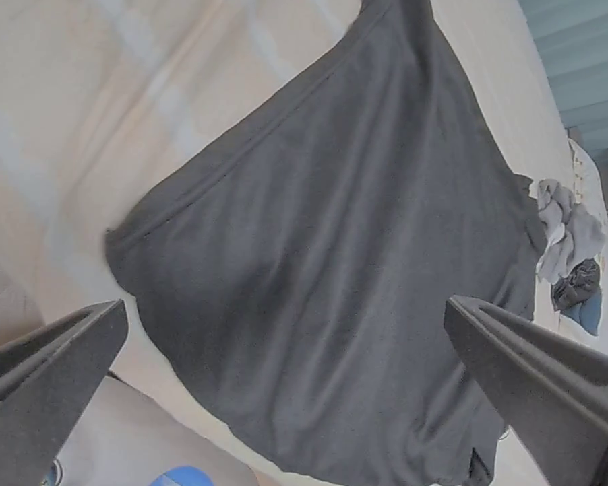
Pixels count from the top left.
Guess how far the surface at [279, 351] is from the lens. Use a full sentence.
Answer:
From where the picture was taken, the surface at [279, 351] is about 19.1 centimeters away.
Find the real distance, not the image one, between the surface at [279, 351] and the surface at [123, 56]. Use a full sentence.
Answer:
The surface at [279, 351] and the surface at [123, 56] are 16.6 centimeters apart.
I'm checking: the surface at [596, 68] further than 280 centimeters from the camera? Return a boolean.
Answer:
False
